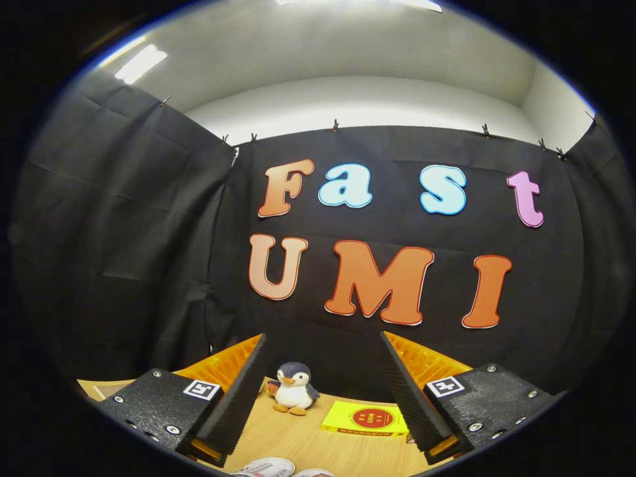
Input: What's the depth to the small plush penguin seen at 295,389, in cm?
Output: Looks like 48.6 cm.
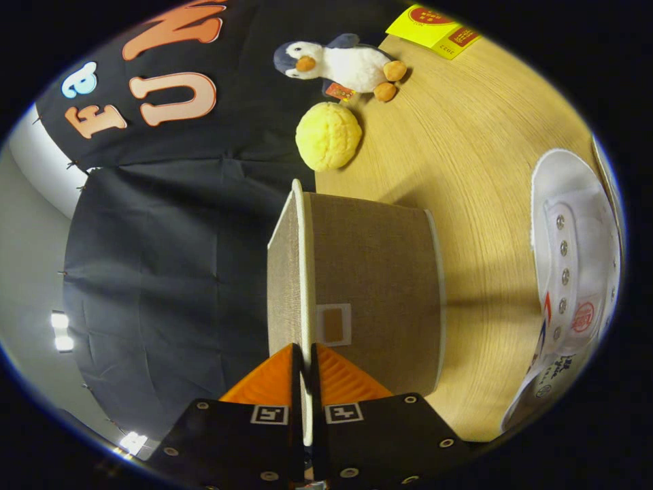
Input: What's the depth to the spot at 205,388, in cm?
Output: Looks like 66.2 cm.
